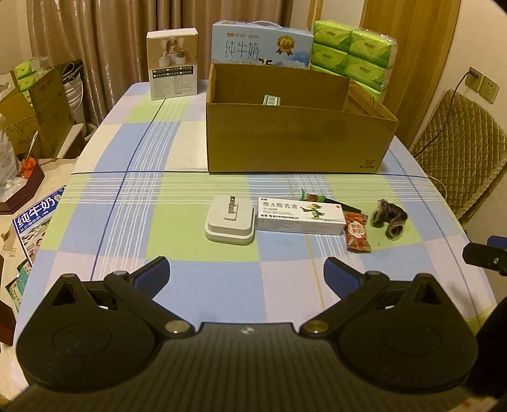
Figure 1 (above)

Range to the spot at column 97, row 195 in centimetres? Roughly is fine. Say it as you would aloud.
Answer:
thirty-four centimetres
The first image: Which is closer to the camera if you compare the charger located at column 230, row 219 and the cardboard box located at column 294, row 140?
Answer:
the charger
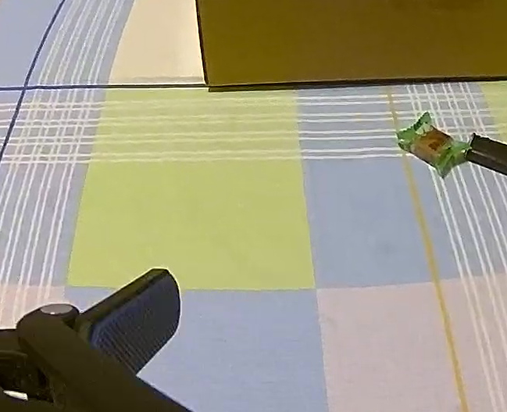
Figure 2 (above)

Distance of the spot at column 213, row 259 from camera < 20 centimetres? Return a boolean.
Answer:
false
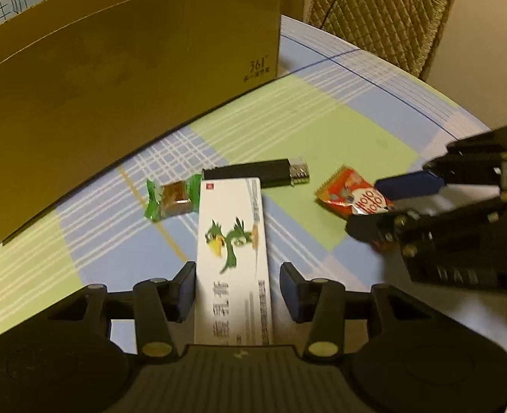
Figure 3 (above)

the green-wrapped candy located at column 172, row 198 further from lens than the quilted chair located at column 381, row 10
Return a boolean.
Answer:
false
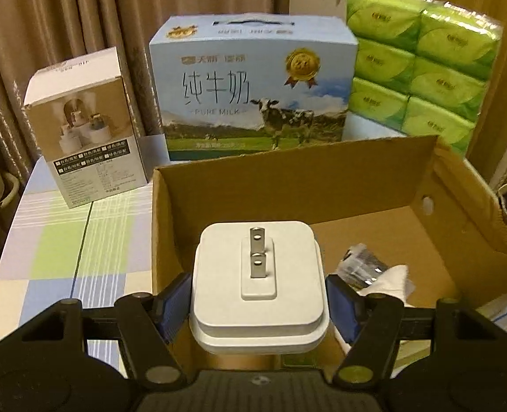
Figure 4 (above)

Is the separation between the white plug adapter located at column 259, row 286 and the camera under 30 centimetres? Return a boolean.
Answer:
true
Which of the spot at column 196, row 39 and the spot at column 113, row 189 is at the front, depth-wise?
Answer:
the spot at column 196, row 39
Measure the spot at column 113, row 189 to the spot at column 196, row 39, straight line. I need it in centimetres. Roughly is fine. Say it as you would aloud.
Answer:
twenty-four centimetres
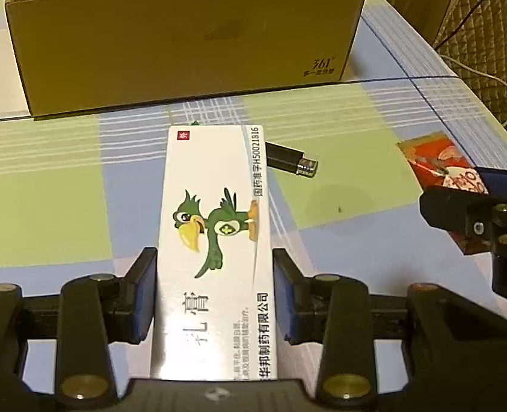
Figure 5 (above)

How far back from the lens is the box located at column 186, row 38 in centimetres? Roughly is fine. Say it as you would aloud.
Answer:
thirty-seven centimetres
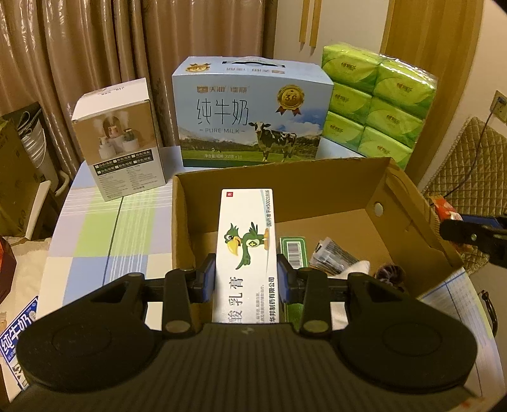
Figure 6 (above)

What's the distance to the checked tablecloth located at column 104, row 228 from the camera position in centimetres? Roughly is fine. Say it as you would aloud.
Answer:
thirty-six centimetres
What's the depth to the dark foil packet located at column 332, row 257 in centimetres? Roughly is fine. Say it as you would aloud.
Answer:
thirty-two centimetres
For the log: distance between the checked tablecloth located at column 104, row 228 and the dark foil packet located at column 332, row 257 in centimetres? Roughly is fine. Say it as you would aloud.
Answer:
thirty-eight centimetres
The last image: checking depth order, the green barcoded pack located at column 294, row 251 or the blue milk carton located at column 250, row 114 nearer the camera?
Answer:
the green barcoded pack
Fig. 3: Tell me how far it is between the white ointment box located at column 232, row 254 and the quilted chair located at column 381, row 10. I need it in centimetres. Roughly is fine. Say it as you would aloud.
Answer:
eighty-one centimetres
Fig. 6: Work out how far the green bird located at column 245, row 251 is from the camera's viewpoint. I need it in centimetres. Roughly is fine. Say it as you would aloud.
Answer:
fourteen centimetres
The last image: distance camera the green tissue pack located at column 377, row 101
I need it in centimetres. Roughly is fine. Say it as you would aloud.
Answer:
forty-three centimetres
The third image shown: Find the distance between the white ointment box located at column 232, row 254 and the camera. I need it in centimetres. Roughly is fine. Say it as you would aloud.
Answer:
fifteen centimetres
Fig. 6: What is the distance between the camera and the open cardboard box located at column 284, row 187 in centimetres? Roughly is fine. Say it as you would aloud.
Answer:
thirty-three centimetres
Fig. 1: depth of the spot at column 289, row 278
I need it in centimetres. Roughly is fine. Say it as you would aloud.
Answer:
twenty-eight centimetres
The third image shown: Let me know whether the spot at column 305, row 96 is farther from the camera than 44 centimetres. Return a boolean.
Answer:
false
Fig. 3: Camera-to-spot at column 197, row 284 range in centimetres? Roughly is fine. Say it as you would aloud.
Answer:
fourteen centimetres
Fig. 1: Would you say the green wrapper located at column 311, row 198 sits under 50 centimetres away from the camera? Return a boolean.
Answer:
true
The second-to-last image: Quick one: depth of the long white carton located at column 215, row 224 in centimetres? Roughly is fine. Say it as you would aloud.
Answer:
fifteen centimetres
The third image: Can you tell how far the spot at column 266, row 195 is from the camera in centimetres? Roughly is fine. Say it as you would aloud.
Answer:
twenty-one centimetres
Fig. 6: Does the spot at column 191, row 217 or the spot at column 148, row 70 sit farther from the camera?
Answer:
the spot at column 148, row 70
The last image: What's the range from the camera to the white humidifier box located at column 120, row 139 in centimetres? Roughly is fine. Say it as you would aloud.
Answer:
thirty-three centimetres
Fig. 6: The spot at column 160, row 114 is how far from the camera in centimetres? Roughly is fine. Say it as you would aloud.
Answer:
one hundred twenty-three centimetres
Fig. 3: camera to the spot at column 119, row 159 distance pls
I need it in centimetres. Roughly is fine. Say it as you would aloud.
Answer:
twenty-three centimetres
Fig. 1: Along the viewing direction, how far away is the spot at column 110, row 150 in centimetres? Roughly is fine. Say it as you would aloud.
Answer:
forty-two centimetres
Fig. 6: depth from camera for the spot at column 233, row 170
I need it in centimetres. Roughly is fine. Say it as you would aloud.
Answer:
twenty-nine centimetres
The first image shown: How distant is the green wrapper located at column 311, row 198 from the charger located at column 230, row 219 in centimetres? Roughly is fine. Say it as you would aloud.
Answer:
fourteen centimetres
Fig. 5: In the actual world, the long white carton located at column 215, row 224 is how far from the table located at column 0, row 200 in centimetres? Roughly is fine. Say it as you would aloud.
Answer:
twenty-seven centimetres
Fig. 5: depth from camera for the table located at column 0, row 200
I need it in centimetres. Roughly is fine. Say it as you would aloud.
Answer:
thirty-three centimetres
